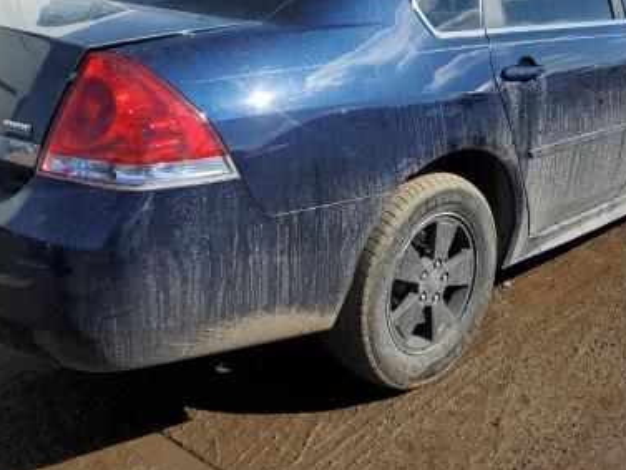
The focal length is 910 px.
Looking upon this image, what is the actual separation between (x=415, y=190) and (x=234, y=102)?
2.41ft

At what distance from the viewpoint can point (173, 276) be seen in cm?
235

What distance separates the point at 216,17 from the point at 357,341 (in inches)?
42.4

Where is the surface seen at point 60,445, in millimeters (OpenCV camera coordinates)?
(-773, 644, 2869)

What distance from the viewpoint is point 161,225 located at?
2.29 m

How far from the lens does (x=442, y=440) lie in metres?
2.87

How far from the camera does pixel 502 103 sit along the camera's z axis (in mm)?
3071

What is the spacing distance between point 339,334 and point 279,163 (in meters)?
0.69

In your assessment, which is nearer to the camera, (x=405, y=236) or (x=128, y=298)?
(x=128, y=298)

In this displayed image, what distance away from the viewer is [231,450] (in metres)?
2.83

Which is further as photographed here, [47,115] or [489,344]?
[489,344]

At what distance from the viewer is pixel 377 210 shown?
2.74 meters

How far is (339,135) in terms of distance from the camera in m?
2.57

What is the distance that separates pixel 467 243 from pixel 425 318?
0.99 feet

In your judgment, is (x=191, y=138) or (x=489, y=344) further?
(x=489, y=344)

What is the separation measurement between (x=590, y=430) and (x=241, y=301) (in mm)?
1225

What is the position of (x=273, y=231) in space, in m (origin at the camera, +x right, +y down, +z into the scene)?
(-0.11, -0.01, 2.48)

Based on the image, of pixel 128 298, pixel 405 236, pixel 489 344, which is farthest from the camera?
pixel 489 344

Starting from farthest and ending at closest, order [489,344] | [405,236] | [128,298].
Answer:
[489,344] > [405,236] > [128,298]

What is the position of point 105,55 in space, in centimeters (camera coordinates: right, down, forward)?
(-53, -46, 231)

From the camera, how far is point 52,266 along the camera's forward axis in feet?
7.44

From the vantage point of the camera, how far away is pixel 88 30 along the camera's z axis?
247 cm

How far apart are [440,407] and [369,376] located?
27 cm
